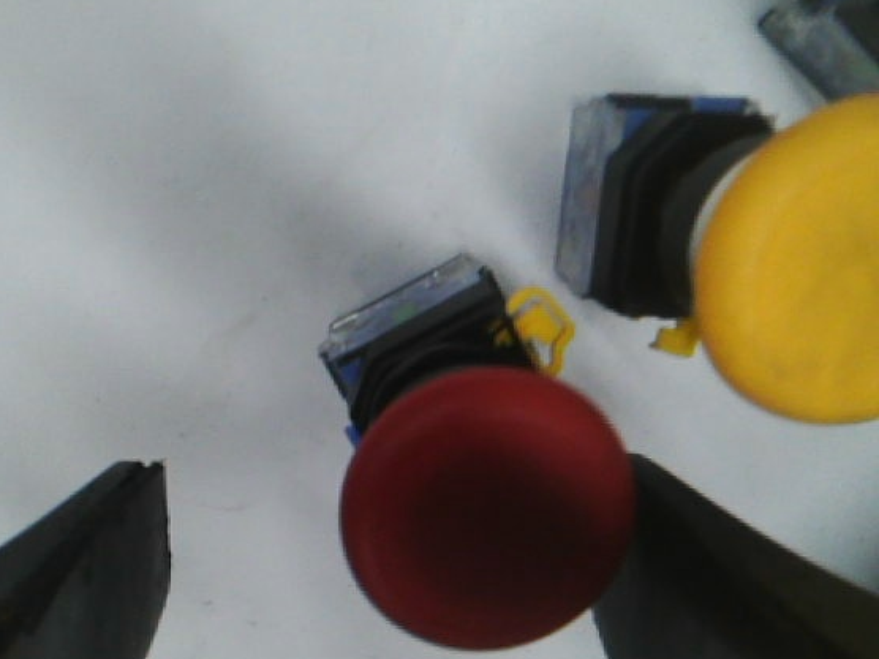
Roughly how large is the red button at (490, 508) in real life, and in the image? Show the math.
Real span: about 3.8 cm
Edge pixels: (342, 508), (633, 508)
Apparent span = 633 - 342 = 291 px
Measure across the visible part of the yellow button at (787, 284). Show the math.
Real span: about 3.4 cm
Edge pixels: (787, 130), (787, 414)
Apparent span = 414 - 130 = 284 px
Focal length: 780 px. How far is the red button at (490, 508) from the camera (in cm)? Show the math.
Depth = focal length * real span / apparent span = 780 * 3.8 / 291 = 10.2 cm
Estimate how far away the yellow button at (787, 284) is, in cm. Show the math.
Depth = focal length * real span / apparent span = 780 * 3.4 / 284 = 9.3 cm
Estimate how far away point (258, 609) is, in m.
0.187
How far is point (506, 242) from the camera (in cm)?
16.4
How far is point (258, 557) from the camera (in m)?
0.183
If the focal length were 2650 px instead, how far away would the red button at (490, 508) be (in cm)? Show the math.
Depth = focal length * real span / apparent span = 2650 * 3.8 / 291 = 34.6 cm
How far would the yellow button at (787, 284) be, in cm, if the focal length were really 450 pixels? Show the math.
Depth = focal length * real span / apparent span = 450 * 3.4 / 284 = 5.4 cm
